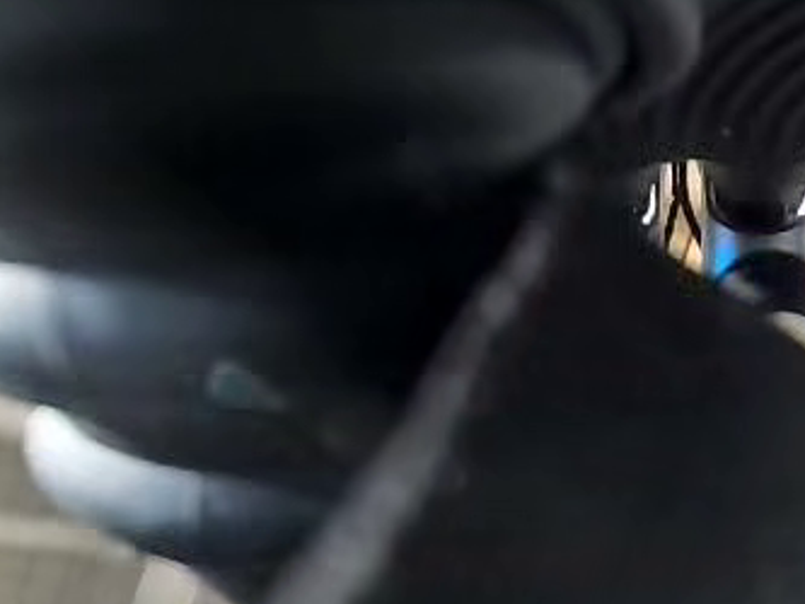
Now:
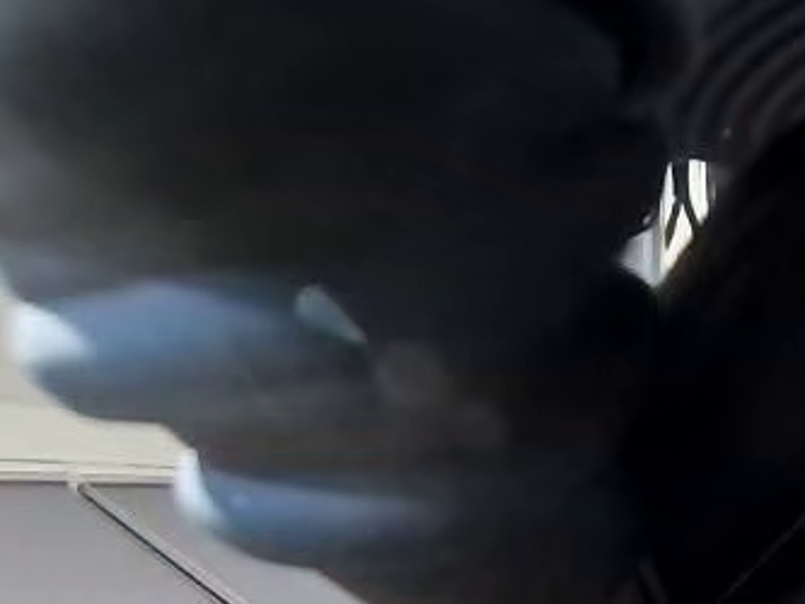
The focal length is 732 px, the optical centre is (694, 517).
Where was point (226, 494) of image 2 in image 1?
moved
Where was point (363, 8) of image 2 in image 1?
on the gripper
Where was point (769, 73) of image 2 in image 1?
on the gripper
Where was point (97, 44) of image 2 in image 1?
on the gripper
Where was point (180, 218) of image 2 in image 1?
on the gripper
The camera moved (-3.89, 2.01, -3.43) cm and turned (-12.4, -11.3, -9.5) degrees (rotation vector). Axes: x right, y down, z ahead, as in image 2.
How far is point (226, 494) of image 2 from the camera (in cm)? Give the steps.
In image 1: it moved, so can't triangulate
Estimated depth: about 7.7 cm
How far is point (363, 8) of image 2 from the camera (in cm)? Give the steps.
In image 1: it moves with the camera, so can't triangulate
Estimated depth: about 4.9 cm
